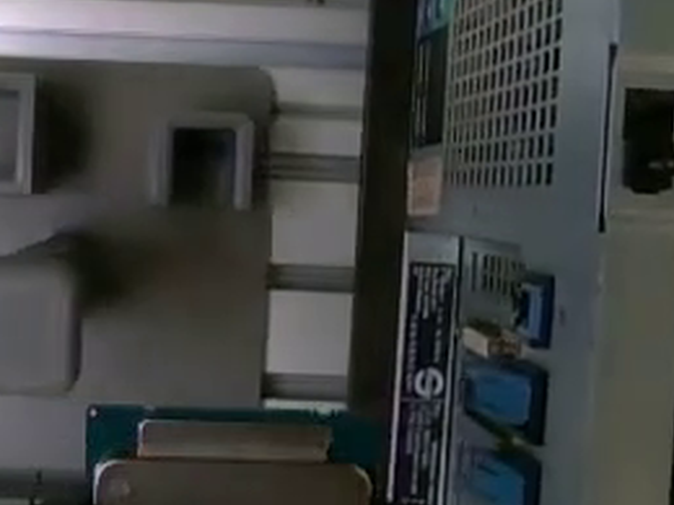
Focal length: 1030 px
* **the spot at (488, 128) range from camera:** 27.5 centimetres
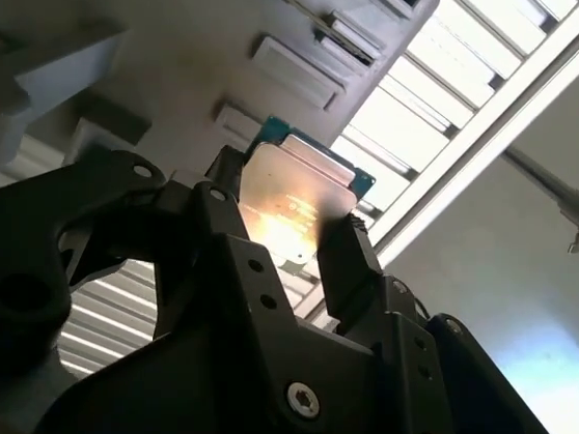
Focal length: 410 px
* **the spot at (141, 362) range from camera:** 6.5 centimetres
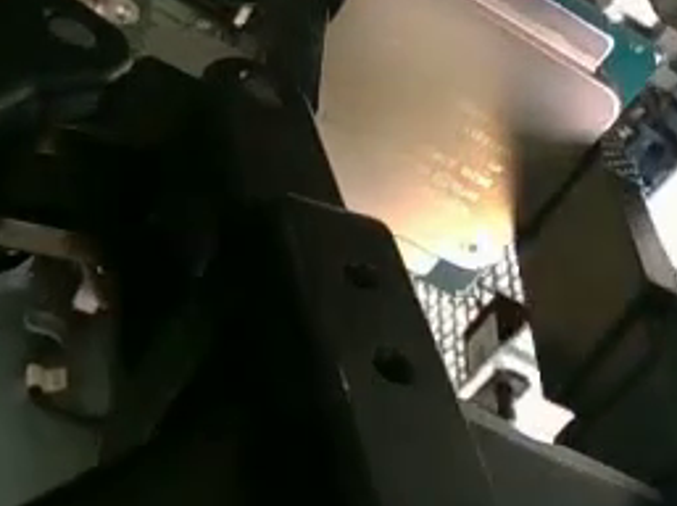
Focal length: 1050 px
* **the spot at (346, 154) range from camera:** 14.7 centimetres
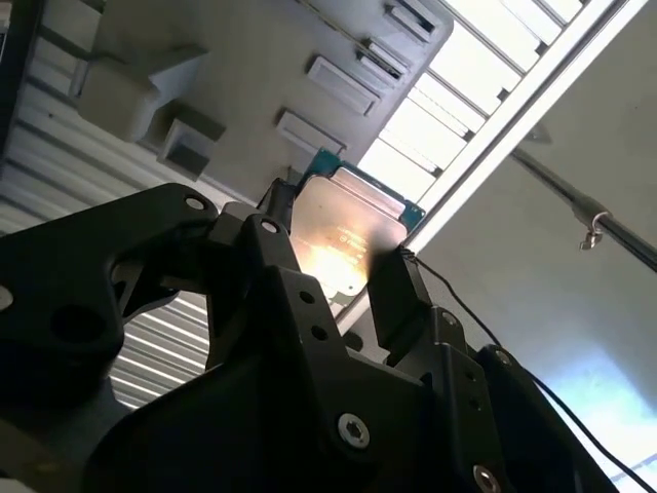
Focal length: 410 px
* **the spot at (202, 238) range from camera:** 10.1 centimetres
